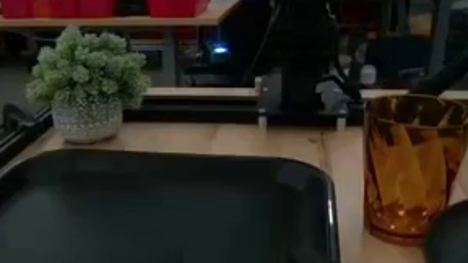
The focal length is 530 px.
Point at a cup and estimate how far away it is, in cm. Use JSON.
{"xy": [423, 150], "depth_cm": 41.6}
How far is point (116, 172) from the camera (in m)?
0.59
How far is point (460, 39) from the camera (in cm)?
211.1
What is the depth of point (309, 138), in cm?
68.2
